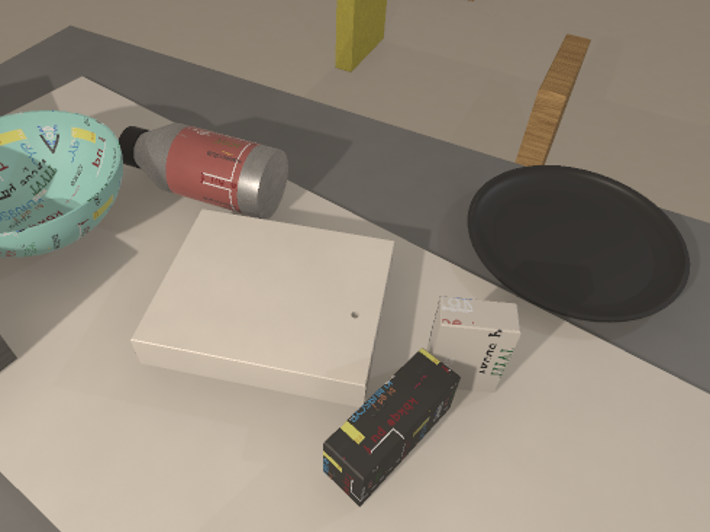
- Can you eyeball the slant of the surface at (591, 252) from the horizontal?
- 0 degrees
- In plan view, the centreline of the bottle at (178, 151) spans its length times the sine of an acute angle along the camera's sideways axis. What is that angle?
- 73 degrees
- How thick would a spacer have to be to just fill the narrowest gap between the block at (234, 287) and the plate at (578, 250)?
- 57 mm
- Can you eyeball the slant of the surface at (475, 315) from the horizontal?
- 0 degrees
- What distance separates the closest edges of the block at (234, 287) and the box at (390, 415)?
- 9 mm
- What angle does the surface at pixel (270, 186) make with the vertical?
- 0 degrees
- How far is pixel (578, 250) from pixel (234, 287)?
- 242 mm
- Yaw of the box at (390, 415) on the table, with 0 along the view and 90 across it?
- 40 degrees
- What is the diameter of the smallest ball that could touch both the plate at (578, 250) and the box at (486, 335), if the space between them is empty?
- 51 mm
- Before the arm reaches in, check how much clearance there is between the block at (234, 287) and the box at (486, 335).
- 30 mm
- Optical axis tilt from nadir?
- 41 degrees
